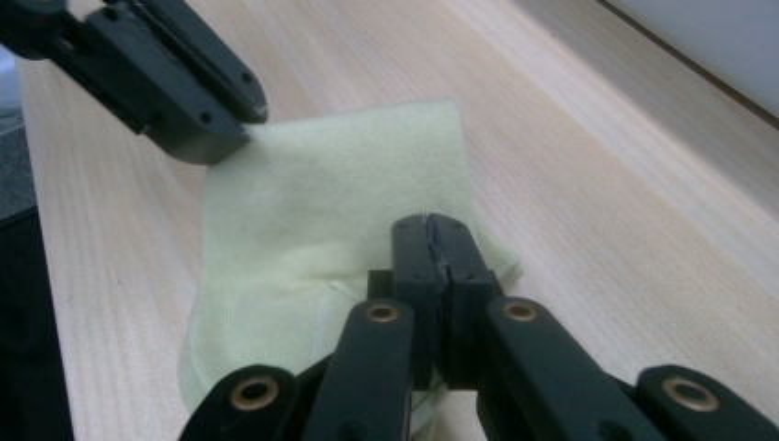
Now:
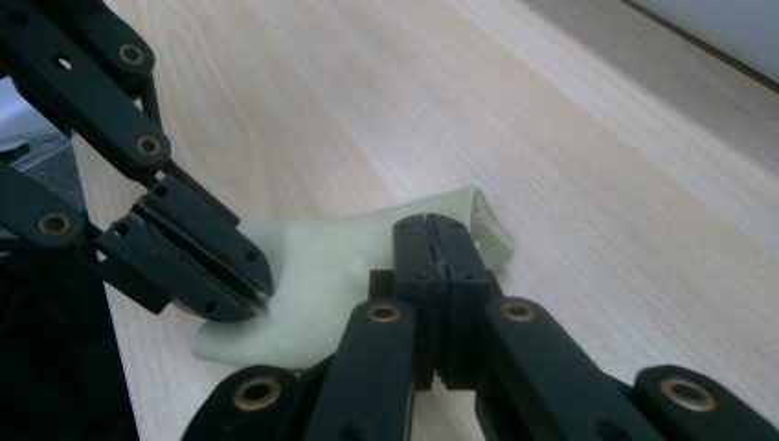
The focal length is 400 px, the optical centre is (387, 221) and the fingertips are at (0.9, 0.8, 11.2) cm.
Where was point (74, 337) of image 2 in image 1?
[19, 361]
